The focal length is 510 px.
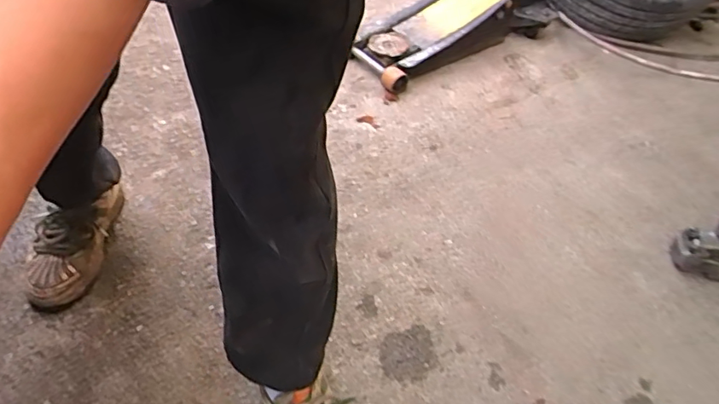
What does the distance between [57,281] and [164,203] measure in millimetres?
255

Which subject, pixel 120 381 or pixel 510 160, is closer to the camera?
pixel 120 381

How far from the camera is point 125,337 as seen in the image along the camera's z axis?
836 millimetres

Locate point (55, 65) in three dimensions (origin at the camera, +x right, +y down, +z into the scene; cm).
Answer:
(-13.4, -6.1, 23.0)

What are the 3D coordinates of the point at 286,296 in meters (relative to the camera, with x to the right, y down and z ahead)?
(-0.071, 0.092, 0.500)

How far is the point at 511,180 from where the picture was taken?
1.157 meters

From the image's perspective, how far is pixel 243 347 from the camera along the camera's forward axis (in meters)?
0.594

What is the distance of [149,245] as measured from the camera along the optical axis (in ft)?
3.163

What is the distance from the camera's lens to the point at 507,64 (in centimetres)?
162.0

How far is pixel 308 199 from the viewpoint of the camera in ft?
1.430

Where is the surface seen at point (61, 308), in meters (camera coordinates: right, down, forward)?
(-0.489, 0.176, 0.861)

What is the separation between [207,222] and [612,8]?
1.475 meters

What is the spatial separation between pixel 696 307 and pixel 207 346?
87.8 cm

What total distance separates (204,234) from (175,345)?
236 millimetres

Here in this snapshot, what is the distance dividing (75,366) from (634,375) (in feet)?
2.905

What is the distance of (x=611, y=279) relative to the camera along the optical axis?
0.959 meters

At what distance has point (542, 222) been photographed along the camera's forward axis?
1061 millimetres

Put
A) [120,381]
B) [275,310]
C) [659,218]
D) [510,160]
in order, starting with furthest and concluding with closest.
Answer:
1. [510,160]
2. [659,218]
3. [120,381]
4. [275,310]

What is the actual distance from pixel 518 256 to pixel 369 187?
34.8cm

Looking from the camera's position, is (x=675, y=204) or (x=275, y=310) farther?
(x=675, y=204)

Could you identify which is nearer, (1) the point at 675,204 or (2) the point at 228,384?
(2) the point at 228,384

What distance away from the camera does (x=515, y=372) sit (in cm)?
81.2

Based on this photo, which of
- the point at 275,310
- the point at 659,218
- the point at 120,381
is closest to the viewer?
the point at 275,310
